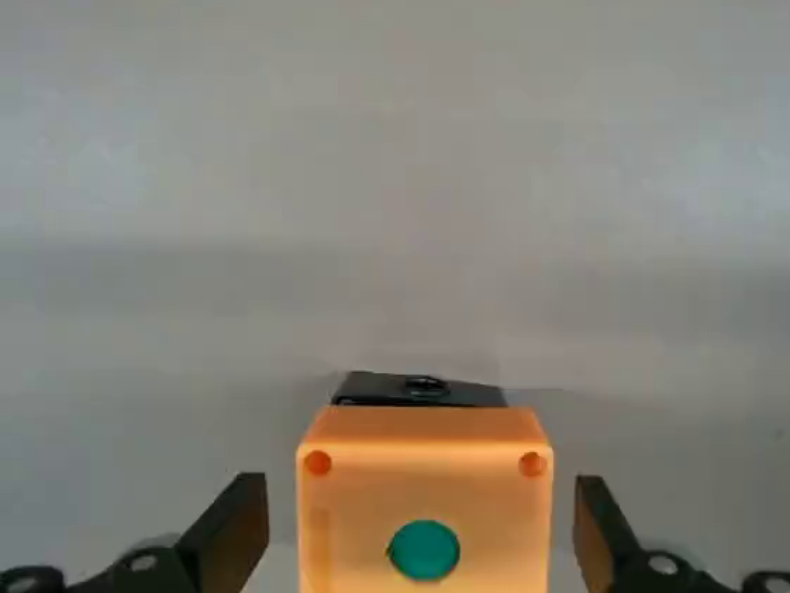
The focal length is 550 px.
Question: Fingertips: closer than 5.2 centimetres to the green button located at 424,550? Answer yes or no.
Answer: Yes

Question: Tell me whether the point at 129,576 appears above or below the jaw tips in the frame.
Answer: Below

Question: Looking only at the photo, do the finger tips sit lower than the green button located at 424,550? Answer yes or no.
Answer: No

